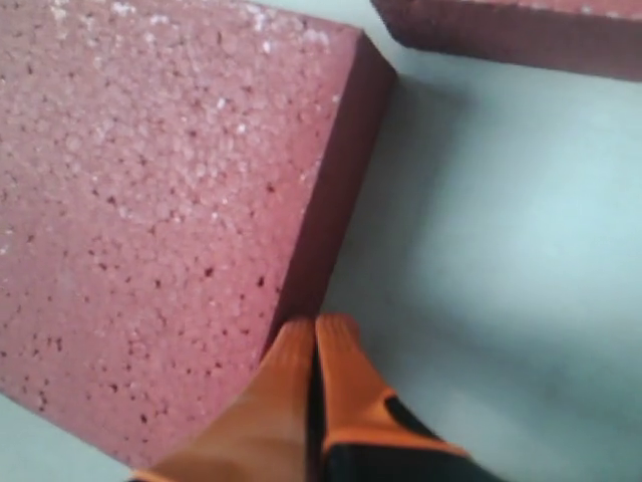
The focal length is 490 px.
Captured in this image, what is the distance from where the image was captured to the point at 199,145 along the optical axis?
11.4cm

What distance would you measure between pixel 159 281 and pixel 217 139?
0.037 m

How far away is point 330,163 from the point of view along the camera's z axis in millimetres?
112

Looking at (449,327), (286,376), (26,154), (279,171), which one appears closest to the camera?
(286,376)

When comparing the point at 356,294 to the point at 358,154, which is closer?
the point at 358,154

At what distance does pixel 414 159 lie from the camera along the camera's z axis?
0.488 feet

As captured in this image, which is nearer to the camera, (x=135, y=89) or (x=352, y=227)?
(x=135, y=89)

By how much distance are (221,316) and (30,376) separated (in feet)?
0.199

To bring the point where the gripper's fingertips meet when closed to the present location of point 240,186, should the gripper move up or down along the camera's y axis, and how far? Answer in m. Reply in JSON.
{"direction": "up", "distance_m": 0.040}

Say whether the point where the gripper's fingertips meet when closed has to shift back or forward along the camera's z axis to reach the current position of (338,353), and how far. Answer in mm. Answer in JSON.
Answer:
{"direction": "back", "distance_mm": 26}

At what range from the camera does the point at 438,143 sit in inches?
5.76

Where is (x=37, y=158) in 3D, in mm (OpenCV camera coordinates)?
(-73, -16, 129)

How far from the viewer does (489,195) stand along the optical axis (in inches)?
5.64

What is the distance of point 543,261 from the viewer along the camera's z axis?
5.52 inches

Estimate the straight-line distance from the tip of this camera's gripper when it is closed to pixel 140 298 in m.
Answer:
0.045

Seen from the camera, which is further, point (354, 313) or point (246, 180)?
point (354, 313)

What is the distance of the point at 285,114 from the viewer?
108 mm

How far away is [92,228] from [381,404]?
0.279ft

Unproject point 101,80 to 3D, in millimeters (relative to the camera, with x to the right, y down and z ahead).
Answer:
(-53, -34, 121)

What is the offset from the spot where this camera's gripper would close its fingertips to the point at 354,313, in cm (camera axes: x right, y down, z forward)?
(1.2, -0.2, 3.8)

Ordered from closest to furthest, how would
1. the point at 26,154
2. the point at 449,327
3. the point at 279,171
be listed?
the point at 279,171 < the point at 26,154 < the point at 449,327

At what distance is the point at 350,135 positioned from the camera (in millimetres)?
120

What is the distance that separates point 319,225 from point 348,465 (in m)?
0.066

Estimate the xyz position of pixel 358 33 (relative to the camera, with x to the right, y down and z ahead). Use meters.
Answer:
(0.008, -0.038, 0.102)

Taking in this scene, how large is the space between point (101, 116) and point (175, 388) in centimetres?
6.8

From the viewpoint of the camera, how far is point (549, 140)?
13.7 centimetres
